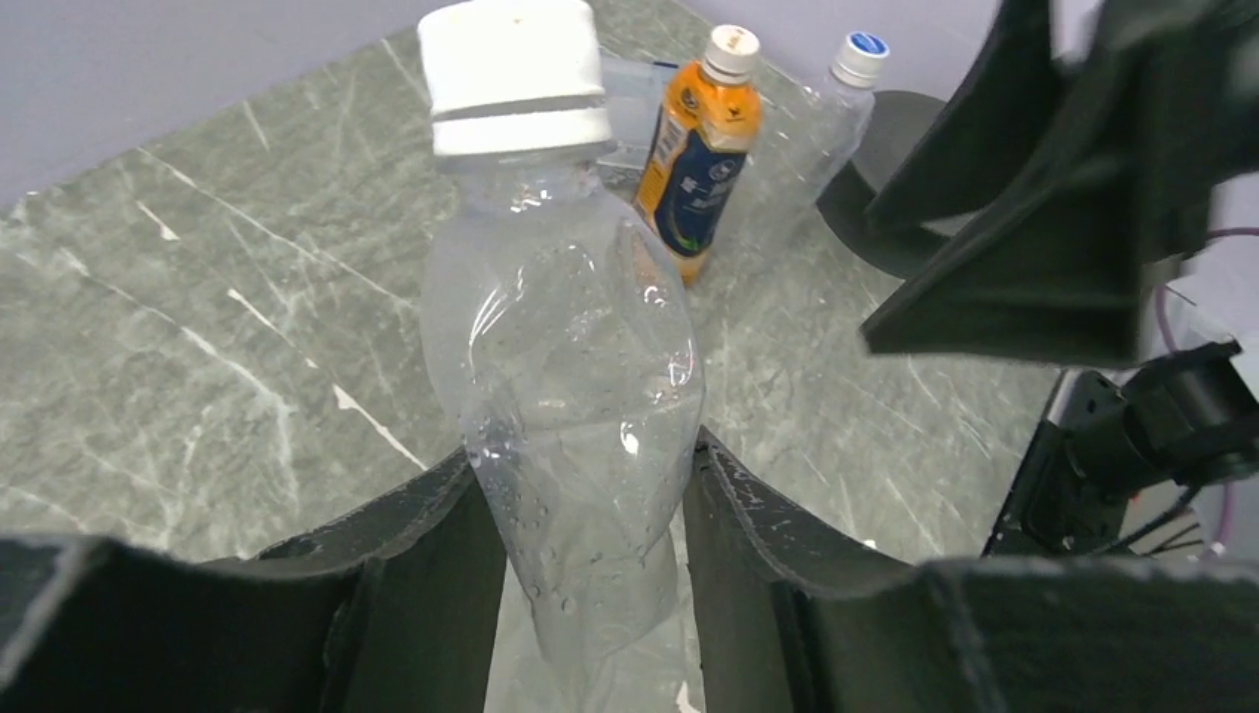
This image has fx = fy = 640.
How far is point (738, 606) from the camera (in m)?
0.079
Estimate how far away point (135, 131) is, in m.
0.502
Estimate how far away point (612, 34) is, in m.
0.712
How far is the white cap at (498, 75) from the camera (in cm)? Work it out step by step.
True span ≈ 2.8 cm
Endpoints: (428, 85), (599, 63)
Span in the image = √((599 − 428)² + (85 − 63)²) = 172 px
Depth = focal length × true span / span in the image = 640 × 2.8 / 172 = 10.4 cm
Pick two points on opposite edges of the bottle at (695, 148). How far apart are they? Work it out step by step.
True span ≈ 6.5 cm
Endpoints: (655, 132), (742, 167)
Span in the image = √((742 − 655)² + (167 − 132)²) = 94 px
